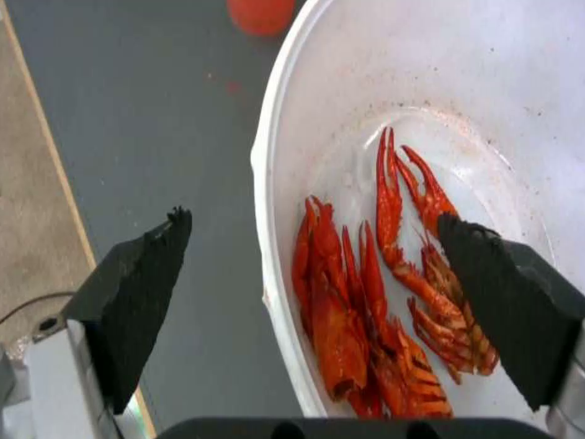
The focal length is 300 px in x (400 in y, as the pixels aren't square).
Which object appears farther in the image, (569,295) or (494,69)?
(494,69)

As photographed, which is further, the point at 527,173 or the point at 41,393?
the point at 527,173

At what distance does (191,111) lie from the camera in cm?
22.7

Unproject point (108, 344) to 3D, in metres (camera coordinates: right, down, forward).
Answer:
(-0.044, 0.022, 0.072)

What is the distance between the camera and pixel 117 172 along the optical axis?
0.209 meters

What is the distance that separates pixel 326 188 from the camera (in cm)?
21.0

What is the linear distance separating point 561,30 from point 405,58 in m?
0.087

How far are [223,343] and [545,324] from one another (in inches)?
6.30

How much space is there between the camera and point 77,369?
6.0cm

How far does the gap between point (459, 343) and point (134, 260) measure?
6.52 inches

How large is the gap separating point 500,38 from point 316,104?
12.7 centimetres

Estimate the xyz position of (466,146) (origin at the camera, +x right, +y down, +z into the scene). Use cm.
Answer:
(13.5, -4.3, 23.3)

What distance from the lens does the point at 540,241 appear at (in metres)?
0.213

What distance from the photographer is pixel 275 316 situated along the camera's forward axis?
10.3cm

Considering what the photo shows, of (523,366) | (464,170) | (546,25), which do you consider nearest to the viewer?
(523,366)

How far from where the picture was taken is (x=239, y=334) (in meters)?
0.190

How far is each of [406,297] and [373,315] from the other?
3.0 centimetres

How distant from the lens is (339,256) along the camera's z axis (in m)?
0.182

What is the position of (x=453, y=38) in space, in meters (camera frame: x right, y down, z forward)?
(0.106, -0.089, 0.197)

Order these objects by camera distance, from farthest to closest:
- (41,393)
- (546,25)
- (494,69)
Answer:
(494,69) > (546,25) > (41,393)

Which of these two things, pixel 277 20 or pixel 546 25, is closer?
pixel 546 25

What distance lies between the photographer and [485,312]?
0.327 ft

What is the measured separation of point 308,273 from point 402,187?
0.085m
